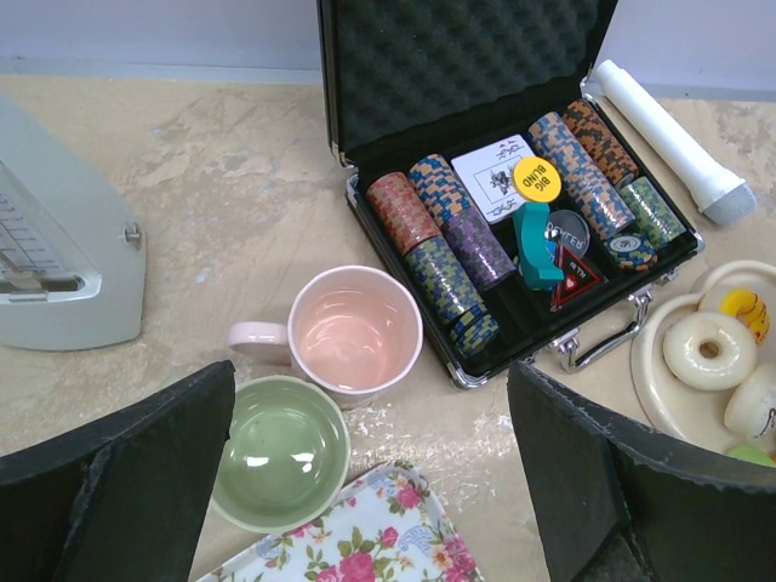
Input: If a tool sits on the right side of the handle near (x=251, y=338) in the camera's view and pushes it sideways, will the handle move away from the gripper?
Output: yes
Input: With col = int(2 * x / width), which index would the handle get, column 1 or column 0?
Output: column 0
